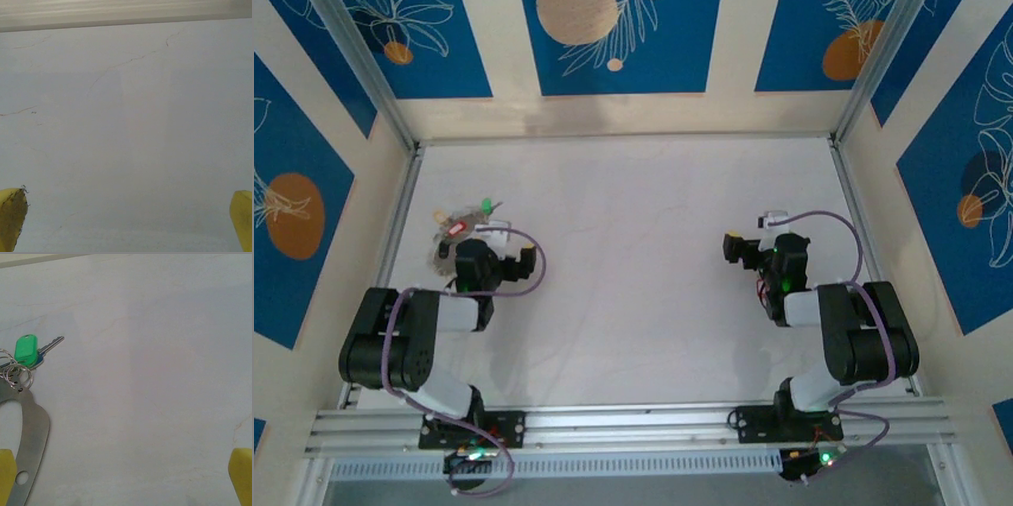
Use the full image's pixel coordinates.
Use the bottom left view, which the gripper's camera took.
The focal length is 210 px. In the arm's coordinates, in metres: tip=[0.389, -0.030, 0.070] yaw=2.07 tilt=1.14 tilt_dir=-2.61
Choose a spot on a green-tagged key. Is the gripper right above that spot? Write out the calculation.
Green-tagged key: at (27, 349)
Spot straight below the gripper: (127, 489)
Error right in the image ≈ -0.096 m
Error up in the image ≈ 0.126 m
Image right, in the arm's axes = (cos(yaw), sin(yaw)) = (cos(2.07), sin(2.07)) = (-0.479, 0.878)
Image up, in the arm's axes = (-sin(yaw), cos(yaw)) = (-0.878, -0.479)
Move = error right × image right + error up × image up = -0.096 × (-0.479, 0.878) + 0.126 × (-0.878, -0.479) = (-0.065, -0.145) m
Target = tip + move = (0.389, -0.030) + (-0.065, -0.145) = (0.324, -0.175) m
Length of the move = √((-0.065)² + (-0.145)²) = 0.159 m
Lined up (within 0.02 m)? 0.159 ≥ 0.02, so no
